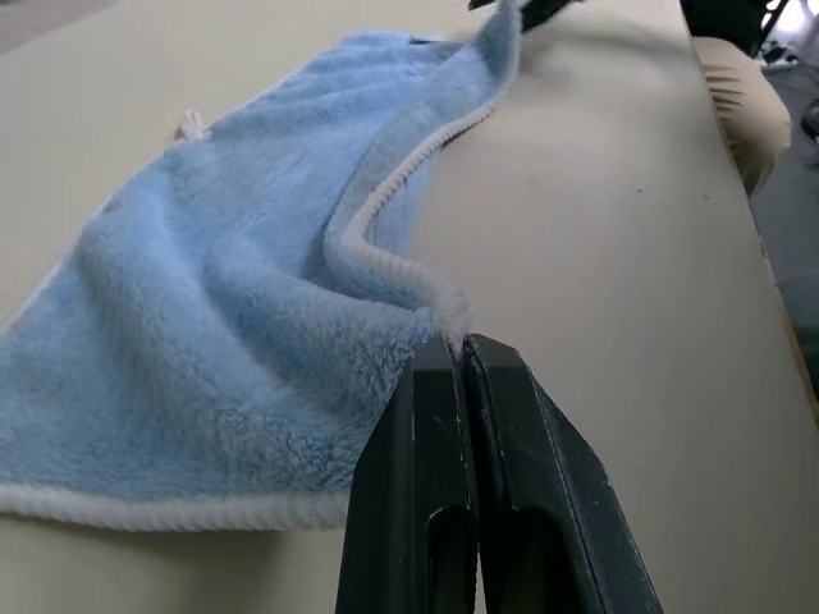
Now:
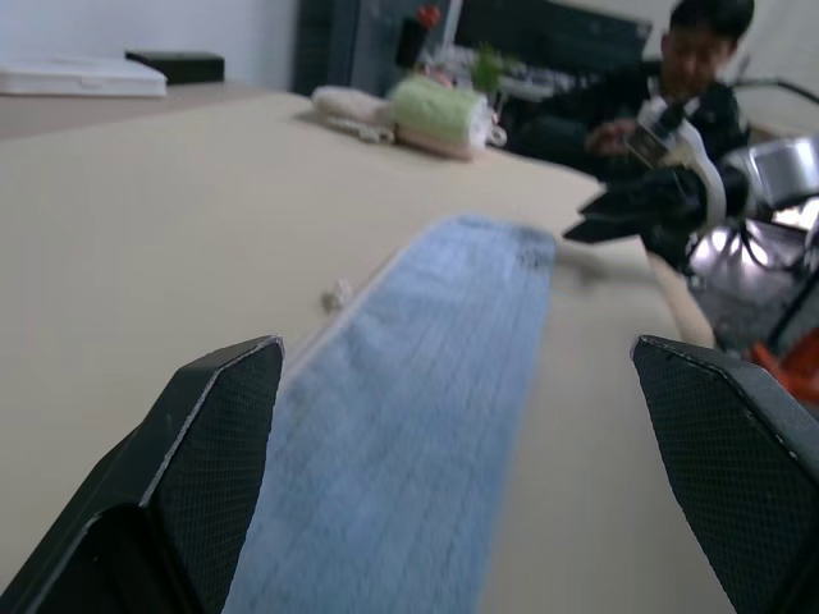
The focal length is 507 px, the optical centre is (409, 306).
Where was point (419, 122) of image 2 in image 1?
out of view
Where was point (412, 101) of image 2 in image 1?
out of view
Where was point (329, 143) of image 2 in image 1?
out of view
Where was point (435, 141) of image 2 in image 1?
out of view
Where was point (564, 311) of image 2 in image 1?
[583, 116]
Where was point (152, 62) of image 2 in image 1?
out of view
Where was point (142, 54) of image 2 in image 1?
out of view
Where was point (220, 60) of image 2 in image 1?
out of view
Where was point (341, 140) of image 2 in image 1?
out of view
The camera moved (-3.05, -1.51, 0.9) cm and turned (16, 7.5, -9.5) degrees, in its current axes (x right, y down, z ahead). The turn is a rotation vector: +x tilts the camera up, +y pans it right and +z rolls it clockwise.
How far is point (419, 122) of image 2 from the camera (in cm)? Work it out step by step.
Match in image 1: out of view, so can't triangulate
Depth ≈ 69.0 cm
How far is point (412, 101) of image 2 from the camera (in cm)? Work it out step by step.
Match in image 1: out of view, so can't triangulate
Depth ≈ 68.7 cm
